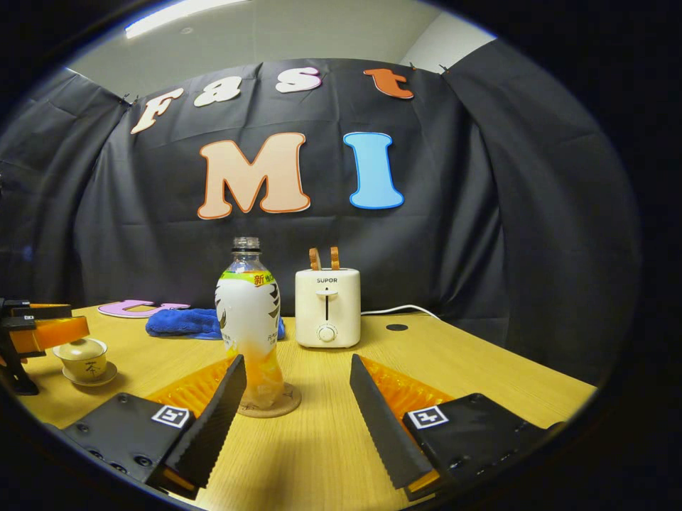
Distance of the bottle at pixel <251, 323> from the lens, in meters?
From the viewpoint of this photo, the bottle at pixel <251, 323> is 0.150 meters away.

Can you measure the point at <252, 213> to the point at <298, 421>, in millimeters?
The distance separating the point at <252, 213> and the point at <298, 421> is roughly 575 millimeters.

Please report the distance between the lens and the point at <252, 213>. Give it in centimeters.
Along the camera's viewing axis, the point at <252, 213> is 58.9 centimeters out.

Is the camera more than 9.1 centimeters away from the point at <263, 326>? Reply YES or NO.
YES

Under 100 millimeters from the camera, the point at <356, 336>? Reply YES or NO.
NO

